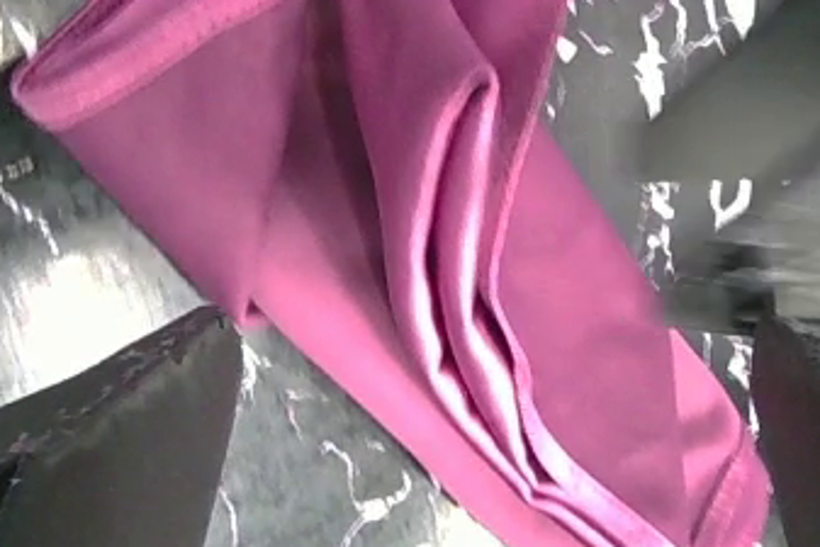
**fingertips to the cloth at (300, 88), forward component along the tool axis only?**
0.065 m

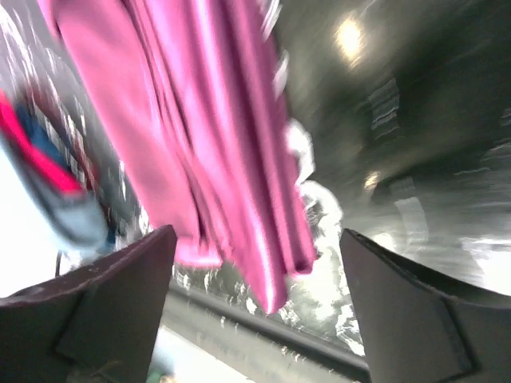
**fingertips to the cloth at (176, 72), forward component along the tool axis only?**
0.090 m

